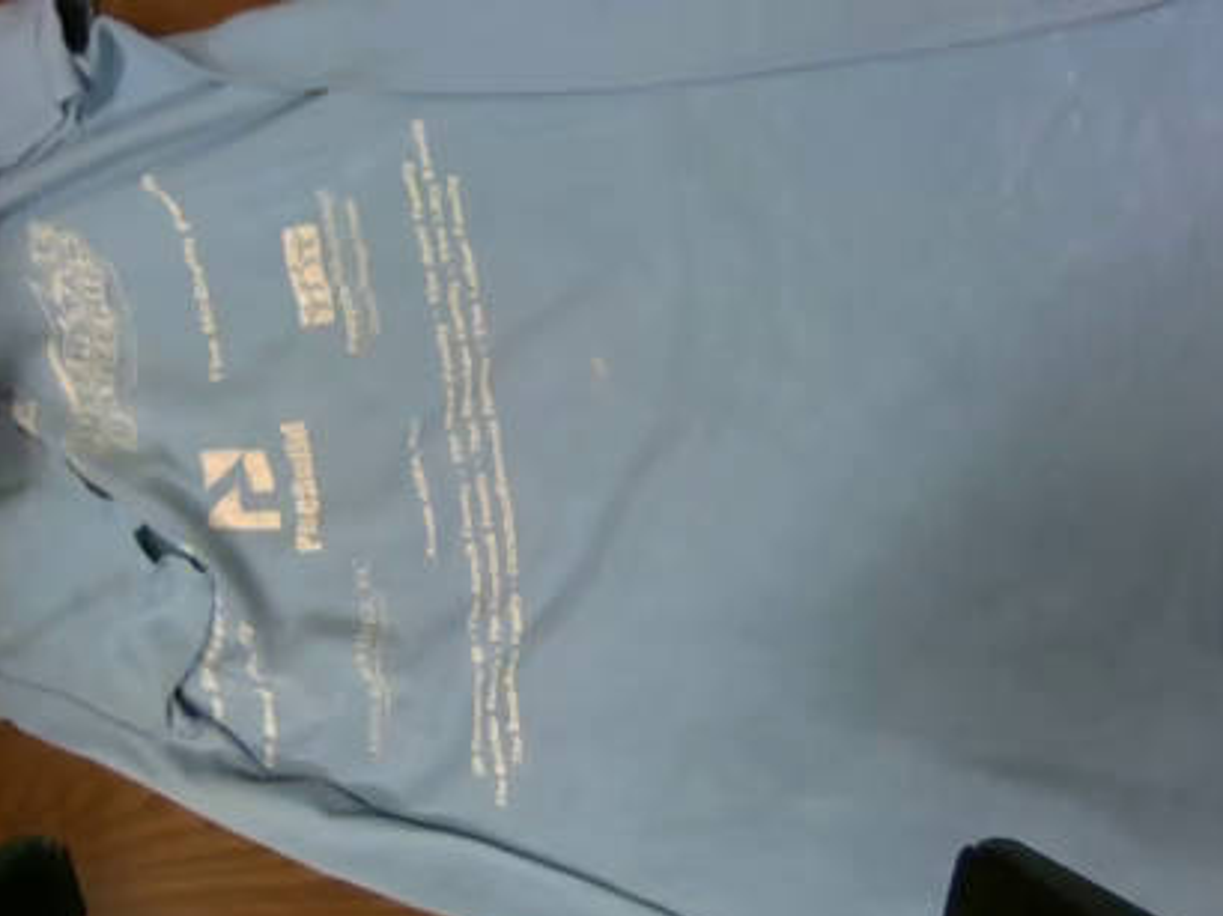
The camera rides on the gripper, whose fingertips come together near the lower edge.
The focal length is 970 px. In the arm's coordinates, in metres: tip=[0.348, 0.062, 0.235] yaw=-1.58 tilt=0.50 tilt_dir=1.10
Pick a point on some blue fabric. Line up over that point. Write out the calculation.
Blue fabric: at (681, 383)
Spot straight below the gripper: (852, 497)
Gap right in the image ~ -0.058 m
Gap up in the image ~ 0.034 m
Image right, in the arm's axes = (cos(yaw), sin(yaw)) = (cos(-1.58), sin(-1.58)) = (-0.009, -1.000)
Image up, in the arm's axes = (-sin(yaw), cos(yaw)) = (1.000, -0.009)
Move = gap right * image right + gap up * image up = -0.058 * (-0.009, -1.000) + 0.034 * (1.000, -0.009) = (0.035, 0.058) m
Target = tip + move = (0.348, 0.062) + (0.035, 0.058) = (0.383, 0.120) m
Length of the move = sqrt(0.035**2 + 0.058**2) = 0.068 m
Lined up before the move (within 0.02 m)? 0.068 >= 0.02, so no
